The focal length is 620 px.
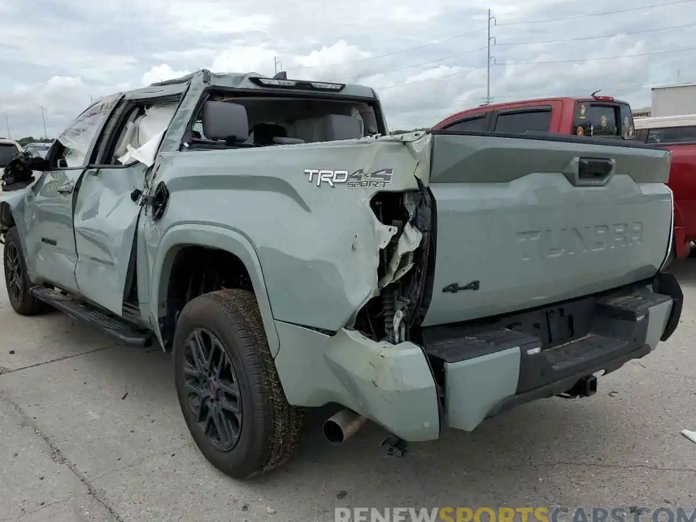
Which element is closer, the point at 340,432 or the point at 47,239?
the point at 340,432

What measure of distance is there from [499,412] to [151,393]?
267 centimetres

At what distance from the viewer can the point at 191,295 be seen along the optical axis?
3.50 meters

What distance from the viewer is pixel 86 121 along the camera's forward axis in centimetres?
463

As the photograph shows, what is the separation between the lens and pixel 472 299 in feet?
7.89

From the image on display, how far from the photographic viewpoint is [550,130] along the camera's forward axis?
7.25m

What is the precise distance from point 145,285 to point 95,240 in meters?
0.74

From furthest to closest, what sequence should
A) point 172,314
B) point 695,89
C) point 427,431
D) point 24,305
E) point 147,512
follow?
point 695,89, point 24,305, point 172,314, point 147,512, point 427,431

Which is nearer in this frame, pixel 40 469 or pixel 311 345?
pixel 311 345

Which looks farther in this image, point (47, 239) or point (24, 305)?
point (24, 305)

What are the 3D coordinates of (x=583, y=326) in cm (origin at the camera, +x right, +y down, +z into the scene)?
(115, 32, 303)

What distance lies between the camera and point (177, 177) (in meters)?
3.17

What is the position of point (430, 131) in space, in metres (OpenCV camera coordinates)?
(0.30, -0.47, 2.23)

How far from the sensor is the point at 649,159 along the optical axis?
10.2ft

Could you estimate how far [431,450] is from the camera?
334 centimetres

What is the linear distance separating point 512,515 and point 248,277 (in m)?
1.71

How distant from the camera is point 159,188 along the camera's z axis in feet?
10.9

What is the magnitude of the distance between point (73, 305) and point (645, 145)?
3951mm

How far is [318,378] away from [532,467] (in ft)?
4.61

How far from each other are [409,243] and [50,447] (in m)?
2.50

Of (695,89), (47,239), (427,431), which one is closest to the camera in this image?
(427,431)

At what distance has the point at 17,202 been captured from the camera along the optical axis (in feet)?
17.8

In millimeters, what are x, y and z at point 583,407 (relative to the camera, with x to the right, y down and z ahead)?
(1474, 922, 3868)
